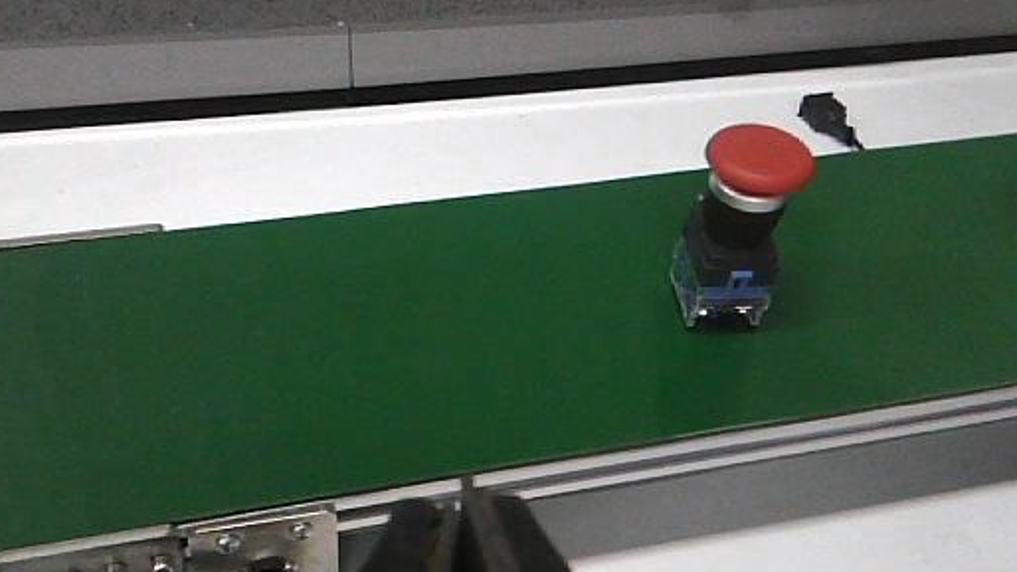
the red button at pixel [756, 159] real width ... 3.5cm
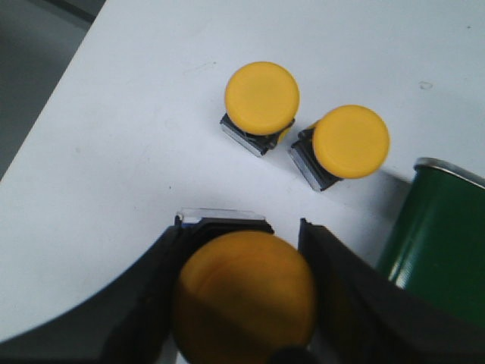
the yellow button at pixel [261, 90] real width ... 3.7cm
